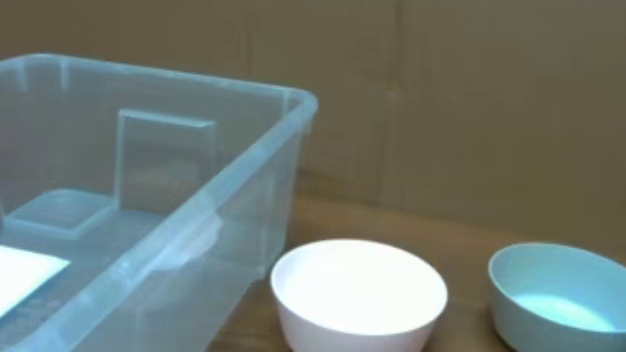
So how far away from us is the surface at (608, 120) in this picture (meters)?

0.547 meters

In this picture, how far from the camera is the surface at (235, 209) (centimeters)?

35.9 centimeters

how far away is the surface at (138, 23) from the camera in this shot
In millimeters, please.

656 millimeters

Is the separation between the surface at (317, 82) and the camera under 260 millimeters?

No

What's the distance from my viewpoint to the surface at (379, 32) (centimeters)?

58.5 centimeters

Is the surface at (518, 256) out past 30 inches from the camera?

No

